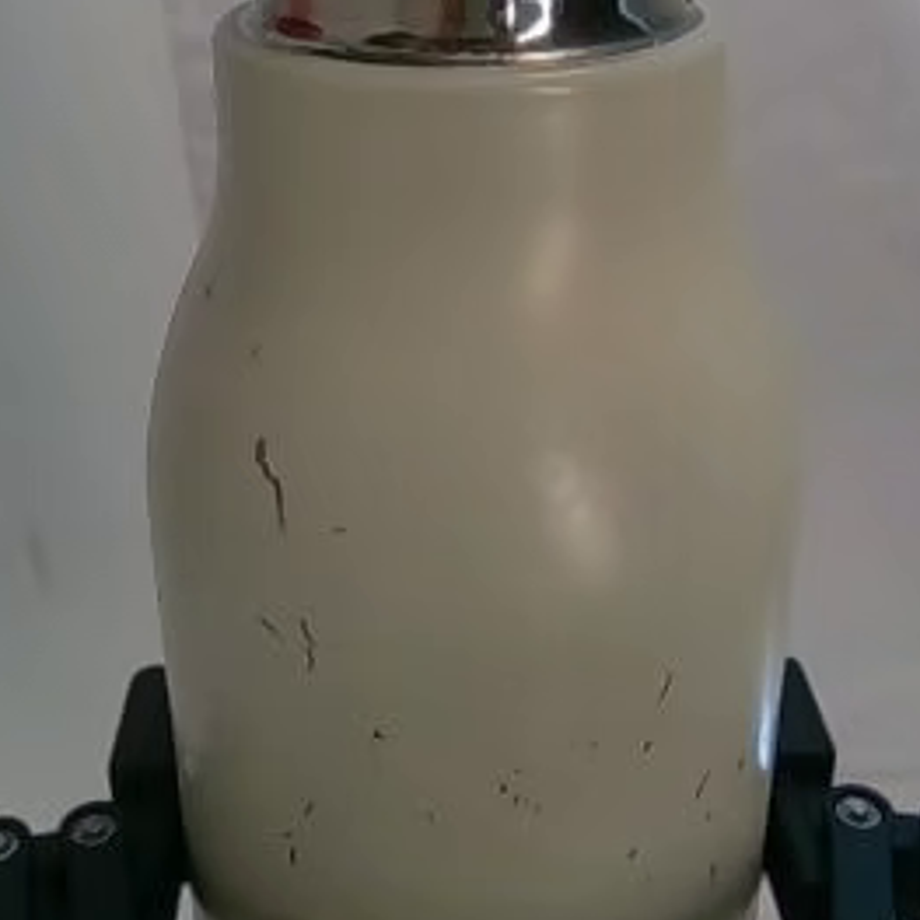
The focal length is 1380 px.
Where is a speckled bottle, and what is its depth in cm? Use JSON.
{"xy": [477, 463], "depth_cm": 12.0}
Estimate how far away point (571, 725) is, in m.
0.130
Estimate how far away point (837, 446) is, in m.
0.540
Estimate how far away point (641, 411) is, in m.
0.123
